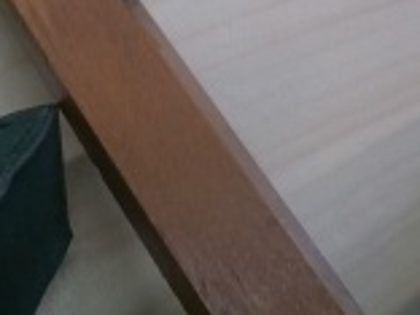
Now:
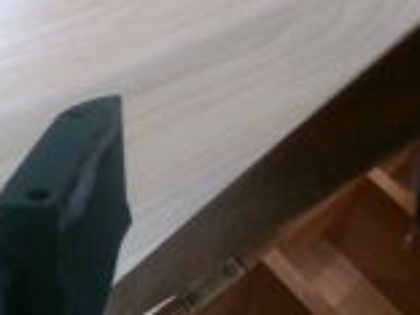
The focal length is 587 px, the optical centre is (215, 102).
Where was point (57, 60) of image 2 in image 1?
out of view
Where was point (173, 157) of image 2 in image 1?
[400, 61]
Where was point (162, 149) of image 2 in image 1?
[385, 43]
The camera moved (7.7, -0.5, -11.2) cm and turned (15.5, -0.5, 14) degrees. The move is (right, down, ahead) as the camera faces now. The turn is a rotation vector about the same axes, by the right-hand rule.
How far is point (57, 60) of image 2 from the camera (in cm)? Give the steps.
In image 1: out of view, so can't triangulate
Estimated depth ≈ 30.6 cm
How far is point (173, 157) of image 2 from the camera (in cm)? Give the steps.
In image 1: (400, 61)
Lens distortion: small
Corrected for the turn = (400, 61) rotated by (-15.5, 0.5, -14) degrees = (411, 175)
Parallax in x = 411 - 173 = 238 px
Pixels from centre = 411 - 215 = 196 px
Depth = (focal length * move right - pixels from centre * move ahead) / parallax = (587 * 7.7 - 196 * (-11.2)) / 238 = (4519.9 - (-2195.2)) / 238 = 6715.1 / 238 = 28.2 cm
